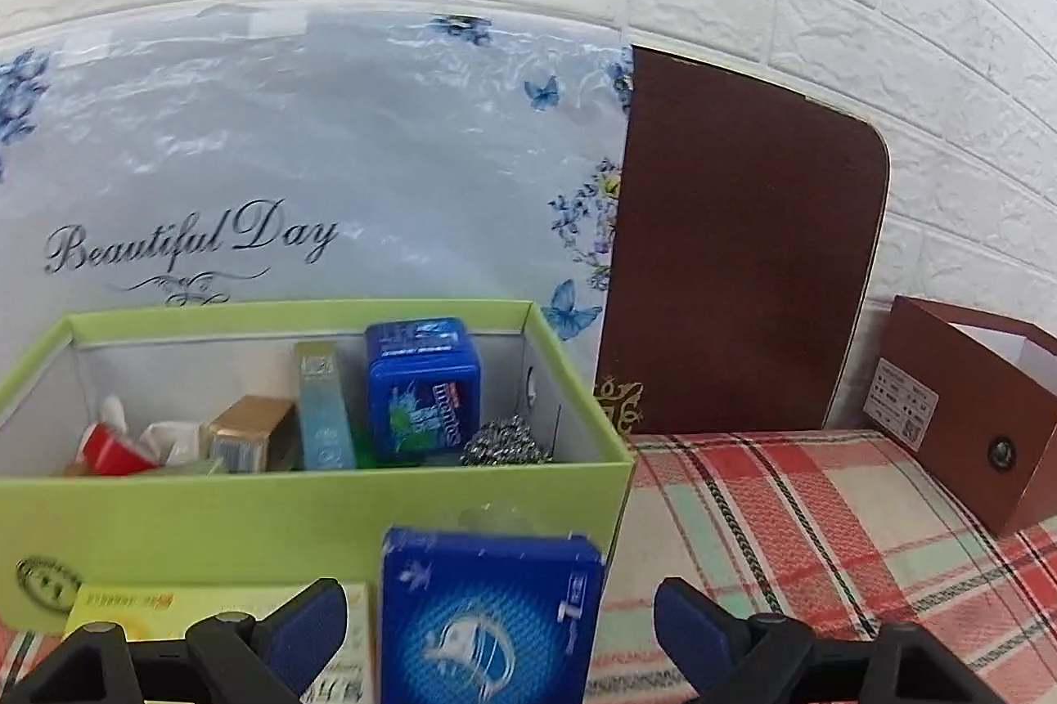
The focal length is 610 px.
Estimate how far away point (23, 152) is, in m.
0.227
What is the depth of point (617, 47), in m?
0.277
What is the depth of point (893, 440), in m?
0.419
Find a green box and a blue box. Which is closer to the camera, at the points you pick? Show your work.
Green box: at (37, 533), depth ~ 17.8 cm
Blue box: at (487, 621), depth ~ 14.9 cm
Comparison: 14.9 < 17.8
Closer: blue box
